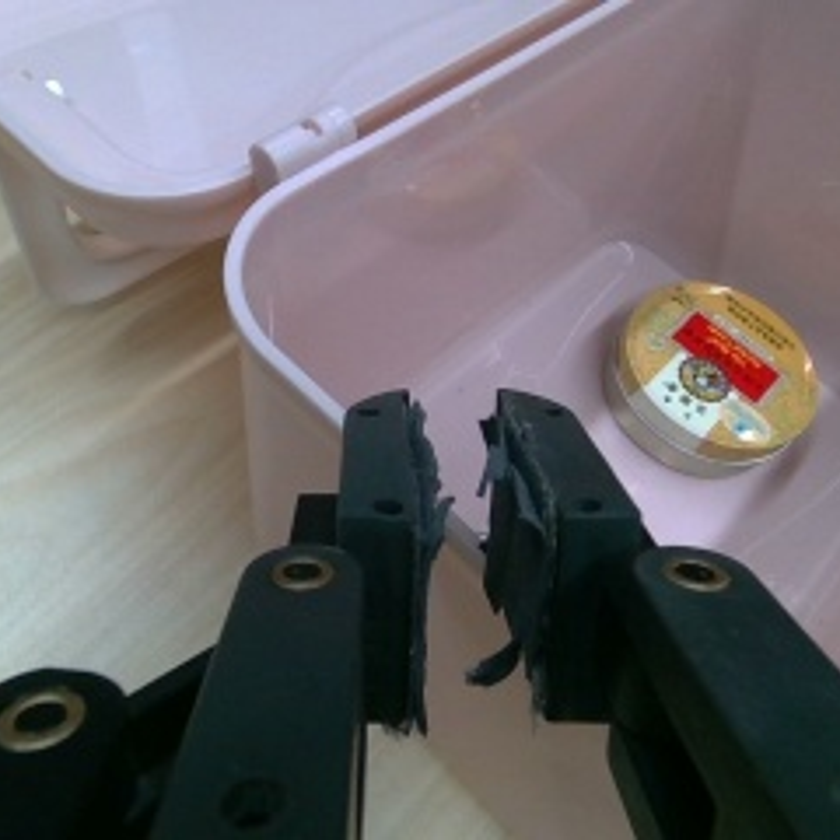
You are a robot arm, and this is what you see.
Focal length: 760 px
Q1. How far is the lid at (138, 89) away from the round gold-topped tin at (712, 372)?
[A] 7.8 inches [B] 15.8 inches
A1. A

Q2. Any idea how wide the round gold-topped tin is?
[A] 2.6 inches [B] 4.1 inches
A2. A

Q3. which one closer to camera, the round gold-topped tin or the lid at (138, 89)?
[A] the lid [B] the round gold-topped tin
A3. A

